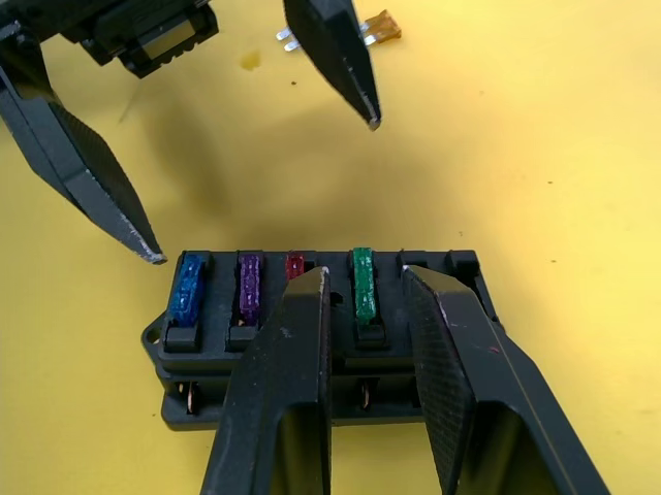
The vector from the loose brown fuse @ (x=376, y=28) to the surface at (x=120, y=123) has a length of 133mm.
In this image, the depth of the loose brown fuse @ (x=376, y=28) is roughly 207mm.
The estimated depth of the surface at (x=90, y=197) from the camera is 101mm.
The camera sees the surface at (x=420, y=384) at a depth of 88mm.
From the viewpoint of this photo, the surface at (x=120, y=123) is 184mm away.
Comparing the surface at (x=197, y=240) and the surface at (x=159, y=444), the more distant object is the surface at (x=197, y=240).
The estimated depth of the surface at (x=107, y=222) from the camera is 101mm.
